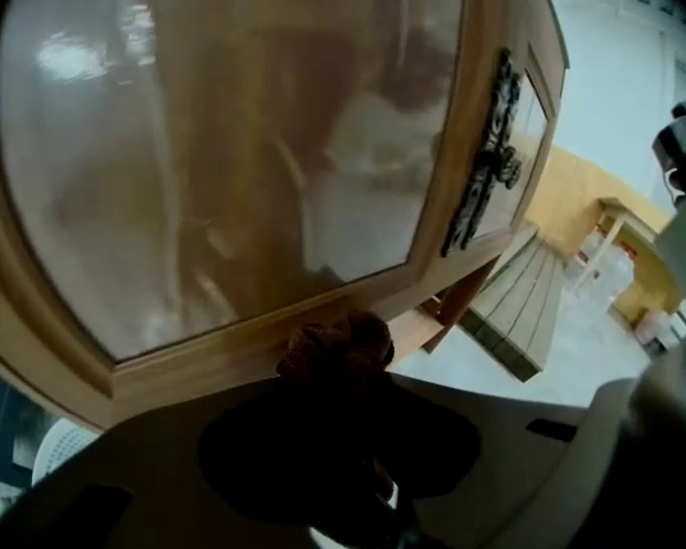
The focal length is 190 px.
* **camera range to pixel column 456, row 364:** 21.5 inches.
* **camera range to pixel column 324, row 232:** 3.2 inches.
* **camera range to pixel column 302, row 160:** 2.3 inches.
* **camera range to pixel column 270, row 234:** 2.6 inches.
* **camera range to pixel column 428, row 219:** 4.5 inches.
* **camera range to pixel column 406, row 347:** 17.5 inches.
